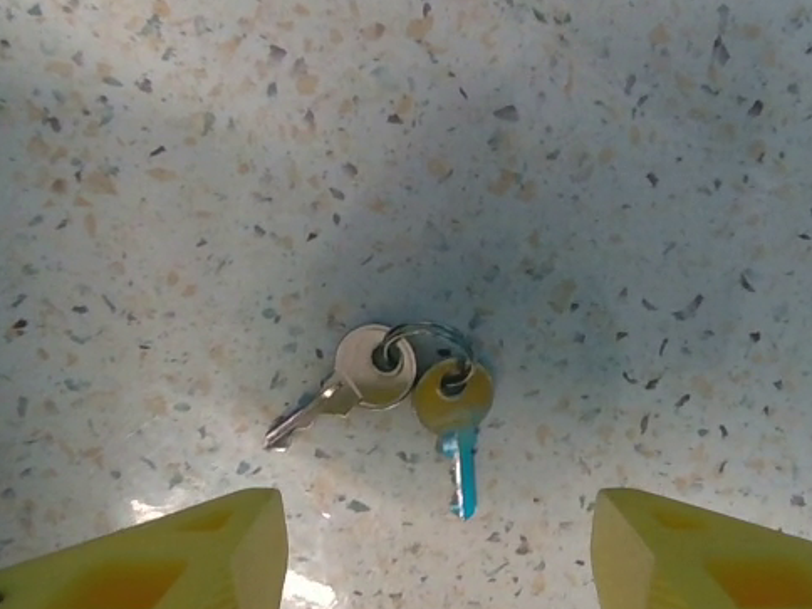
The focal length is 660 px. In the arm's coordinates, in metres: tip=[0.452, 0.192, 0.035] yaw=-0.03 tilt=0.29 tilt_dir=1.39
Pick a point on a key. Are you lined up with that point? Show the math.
Key: at (401, 378)
Spot straight below the gripper: (432, 453)
Gap right in the image ≈ -0.004 m
Gap up in the image ≈ 0.014 m
Image right, in the arm's axes = (cos(yaw), sin(yaw)) = (cos(-0.03), sin(-0.03)) = (1.000, -0.030)
Image up, in the arm's axes = (-sin(yaw), cos(yaw)) = (0.030, 1.000)
Move = gap right × image right + gap up × image up = -0.004 × (1.000, -0.030) + 0.014 × (0.030, 1.000) = (-0.004, 0.014) m
Target = tip + move = (0.452, 0.192) + (-0.004, 0.014) = (0.448, 0.206) m
Distance to move = √((-0.004)² + 0.014²) = 0.015 m
Lined up (within 0.02 m)? 0.015 < 0.02, so yes
